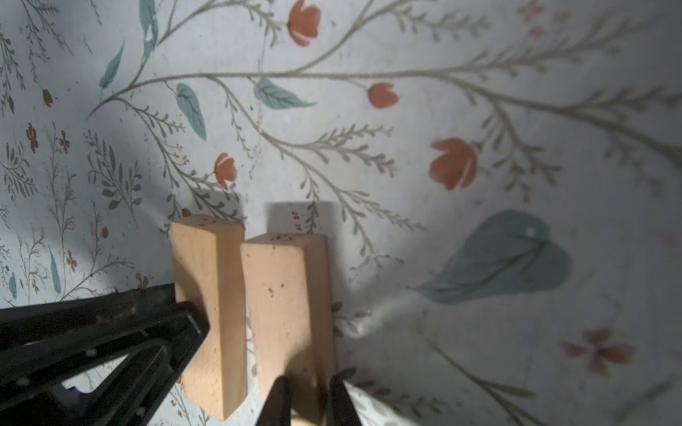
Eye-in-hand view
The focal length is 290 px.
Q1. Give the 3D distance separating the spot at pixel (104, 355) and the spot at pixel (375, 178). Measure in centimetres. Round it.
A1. about 10 cm

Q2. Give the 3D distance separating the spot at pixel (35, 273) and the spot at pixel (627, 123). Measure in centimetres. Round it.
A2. about 34 cm

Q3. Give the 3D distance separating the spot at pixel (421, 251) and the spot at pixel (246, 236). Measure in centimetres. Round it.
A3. about 6 cm

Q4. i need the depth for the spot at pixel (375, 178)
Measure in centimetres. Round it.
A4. about 8 cm

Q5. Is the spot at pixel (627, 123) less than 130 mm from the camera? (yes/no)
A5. yes

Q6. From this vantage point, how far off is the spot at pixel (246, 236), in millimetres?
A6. about 108 mm

